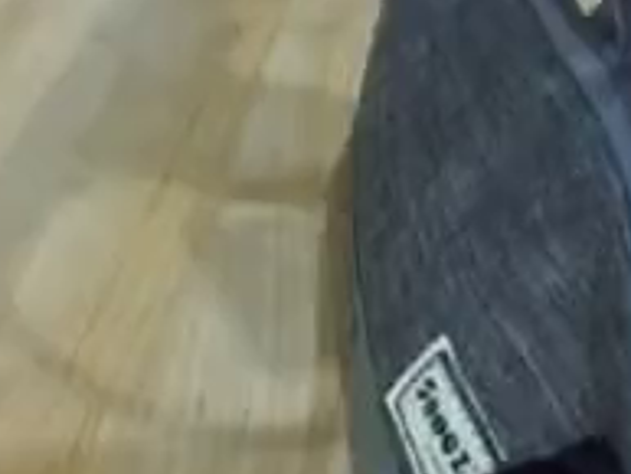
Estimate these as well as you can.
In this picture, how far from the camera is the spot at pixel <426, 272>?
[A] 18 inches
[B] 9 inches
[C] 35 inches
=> B
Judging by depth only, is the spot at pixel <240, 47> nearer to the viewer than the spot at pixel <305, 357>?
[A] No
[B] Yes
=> A
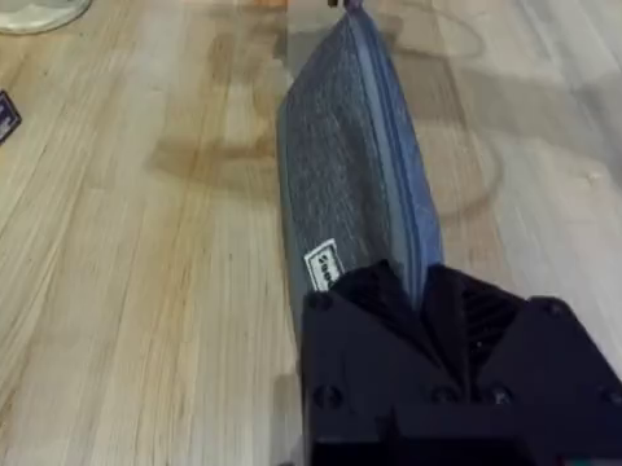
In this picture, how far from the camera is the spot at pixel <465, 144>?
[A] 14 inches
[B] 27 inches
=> A
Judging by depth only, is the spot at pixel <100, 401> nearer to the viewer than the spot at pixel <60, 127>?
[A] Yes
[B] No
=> A
